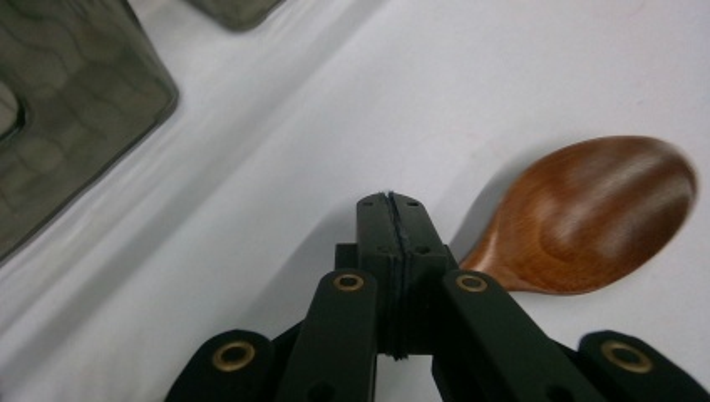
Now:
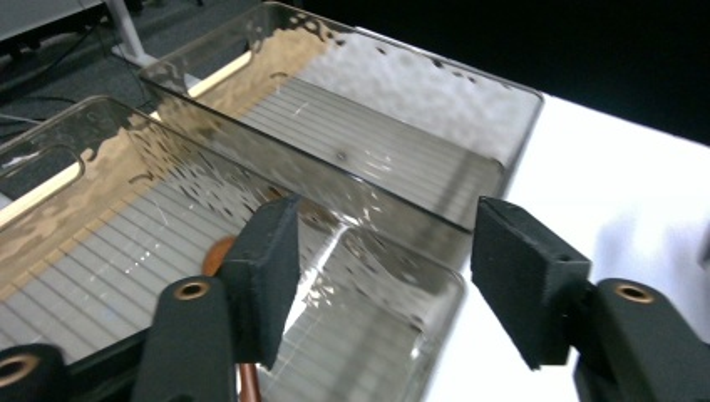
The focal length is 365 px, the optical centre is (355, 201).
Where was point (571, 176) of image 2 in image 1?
out of view
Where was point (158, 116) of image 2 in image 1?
out of view
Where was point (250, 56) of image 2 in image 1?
out of view
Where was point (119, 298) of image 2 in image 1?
out of view
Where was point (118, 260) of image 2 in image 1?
out of view
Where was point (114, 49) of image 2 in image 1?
out of view
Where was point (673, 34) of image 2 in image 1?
out of view
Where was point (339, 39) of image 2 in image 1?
out of view
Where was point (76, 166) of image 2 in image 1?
out of view
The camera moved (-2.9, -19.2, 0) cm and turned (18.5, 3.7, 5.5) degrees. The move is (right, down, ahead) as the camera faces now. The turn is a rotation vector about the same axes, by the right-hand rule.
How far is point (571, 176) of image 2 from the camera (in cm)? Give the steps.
In image 1: out of view, so can't triangulate
Depth by eye ≈ 32.2 cm
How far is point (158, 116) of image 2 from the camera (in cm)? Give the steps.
In image 1: out of view, so can't triangulate
Depth by eye ≈ 28.2 cm
